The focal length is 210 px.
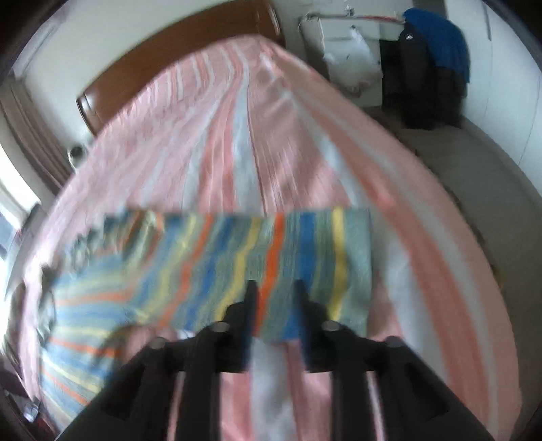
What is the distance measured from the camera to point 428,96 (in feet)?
3.005

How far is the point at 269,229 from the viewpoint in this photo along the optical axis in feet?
0.639

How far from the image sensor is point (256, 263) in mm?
178

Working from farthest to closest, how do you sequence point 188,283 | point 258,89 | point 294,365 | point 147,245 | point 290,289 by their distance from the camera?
point 258,89, point 147,245, point 188,283, point 290,289, point 294,365

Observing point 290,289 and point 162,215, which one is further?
point 162,215

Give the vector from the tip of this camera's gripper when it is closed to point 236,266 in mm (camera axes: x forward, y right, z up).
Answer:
(52, -34, 8)

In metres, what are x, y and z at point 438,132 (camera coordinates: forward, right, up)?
(1.062, 1.230, 0.754)

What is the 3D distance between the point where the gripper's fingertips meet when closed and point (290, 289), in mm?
31

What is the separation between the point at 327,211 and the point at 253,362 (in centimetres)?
14.4

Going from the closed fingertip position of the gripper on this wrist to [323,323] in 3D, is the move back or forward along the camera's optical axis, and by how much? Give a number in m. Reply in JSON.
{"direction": "back", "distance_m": 0.051}

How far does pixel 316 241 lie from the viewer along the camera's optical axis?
0.572 feet

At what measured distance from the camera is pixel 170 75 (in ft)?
3.036

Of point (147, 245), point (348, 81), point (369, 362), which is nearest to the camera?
point (369, 362)

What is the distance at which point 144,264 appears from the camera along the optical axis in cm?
22.1

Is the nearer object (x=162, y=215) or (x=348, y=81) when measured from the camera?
(x=162, y=215)

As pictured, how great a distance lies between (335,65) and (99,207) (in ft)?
4.384

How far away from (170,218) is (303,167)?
0.179 m

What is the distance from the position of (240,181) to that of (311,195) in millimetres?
90

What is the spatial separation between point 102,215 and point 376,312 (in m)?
0.504

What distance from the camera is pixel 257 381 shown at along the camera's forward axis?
0.404 ft

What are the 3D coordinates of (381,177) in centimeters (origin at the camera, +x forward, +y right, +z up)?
(21.5, 12.6, 6.6)

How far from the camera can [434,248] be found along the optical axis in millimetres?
150

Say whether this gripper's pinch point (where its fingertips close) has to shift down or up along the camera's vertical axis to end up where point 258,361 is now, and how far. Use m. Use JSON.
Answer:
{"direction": "down", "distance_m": 0.057}

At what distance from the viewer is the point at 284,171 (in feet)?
0.779

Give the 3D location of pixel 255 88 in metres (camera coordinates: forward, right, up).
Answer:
(0.502, -0.053, 0.422)

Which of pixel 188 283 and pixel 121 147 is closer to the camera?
pixel 188 283

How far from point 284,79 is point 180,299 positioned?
0.735 metres
